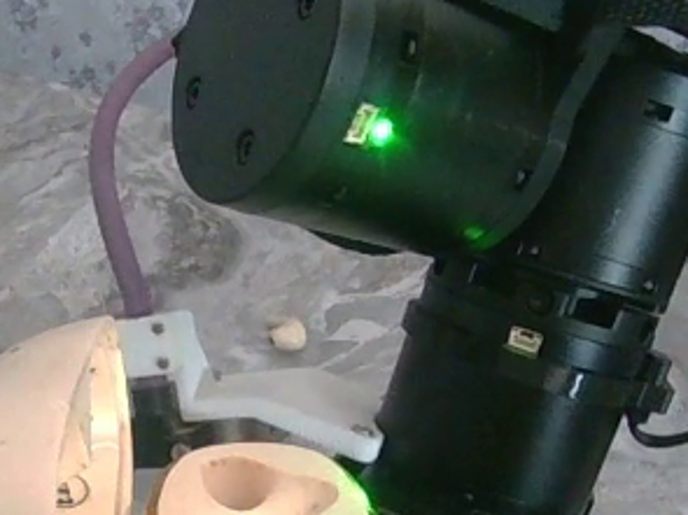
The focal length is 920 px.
[request] Give me the range from the camera to the surface at <656, 199>. I need it in mm. Reply in plain English.
[reply] The picture puts the surface at <656, 199> at a depth of 189 millimeters.
[request] What is the true 3D distance from the surface at <656, 199> to the surface at <357, 196>, in mm? Reply in plain English.
[reply] Going straight from the surface at <656, 199> to the surface at <357, 196> covers 64 millimeters.
[request] Camera distance of the surface at <38, 252>, in mm? Reply in plain English.
[reply] From the viewpoint of this photo, the surface at <38, 252> is 488 millimeters away.
[request] How far is the surface at <458, 294> from me, looking through this camera, in mm? Reply in plain English.
[reply] Measured from the camera, the surface at <458, 294> is 197 millimeters away.
